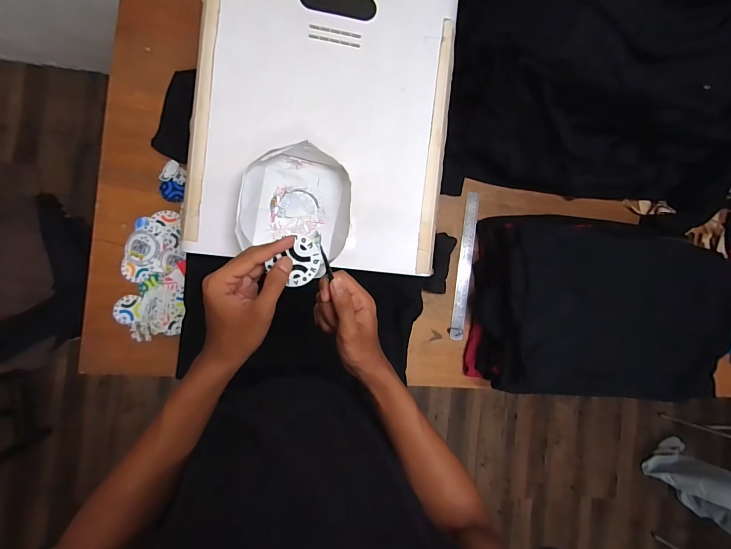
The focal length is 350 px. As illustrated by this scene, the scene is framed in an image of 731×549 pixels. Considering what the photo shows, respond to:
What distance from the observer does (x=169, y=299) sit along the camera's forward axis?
674 millimetres

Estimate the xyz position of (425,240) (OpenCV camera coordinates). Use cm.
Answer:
(10.1, -5.8, 59.5)

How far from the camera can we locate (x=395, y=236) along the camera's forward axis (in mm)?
586

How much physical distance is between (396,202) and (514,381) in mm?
417

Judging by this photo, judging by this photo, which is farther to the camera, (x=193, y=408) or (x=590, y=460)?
(x=590, y=460)

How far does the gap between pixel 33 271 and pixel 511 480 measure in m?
1.955

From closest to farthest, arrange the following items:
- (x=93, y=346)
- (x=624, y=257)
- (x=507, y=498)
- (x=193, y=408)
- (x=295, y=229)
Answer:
(x=193, y=408), (x=295, y=229), (x=93, y=346), (x=624, y=257), (x=507, y=498)

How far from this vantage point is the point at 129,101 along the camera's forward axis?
26.67 inches

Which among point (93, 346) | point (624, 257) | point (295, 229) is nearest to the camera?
point (295, 229)

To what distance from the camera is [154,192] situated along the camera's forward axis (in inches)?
26.64

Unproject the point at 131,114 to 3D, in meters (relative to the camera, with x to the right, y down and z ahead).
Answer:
(-0.449, -0.307, 0.675)

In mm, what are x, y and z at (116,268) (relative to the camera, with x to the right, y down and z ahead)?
(-471, -11, 665)

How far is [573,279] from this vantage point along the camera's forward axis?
711mm

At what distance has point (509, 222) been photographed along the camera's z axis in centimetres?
71.9

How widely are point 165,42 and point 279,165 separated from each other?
0.423 meters

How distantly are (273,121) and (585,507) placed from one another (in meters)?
2.162

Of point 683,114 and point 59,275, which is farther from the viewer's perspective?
point 59,275

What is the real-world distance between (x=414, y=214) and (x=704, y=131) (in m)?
0.540

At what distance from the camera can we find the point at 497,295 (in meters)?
0.700

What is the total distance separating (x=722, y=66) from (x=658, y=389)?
655 mm

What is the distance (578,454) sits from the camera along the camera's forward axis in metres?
1.736

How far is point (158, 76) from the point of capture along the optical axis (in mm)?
693

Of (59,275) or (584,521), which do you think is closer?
(59,275)
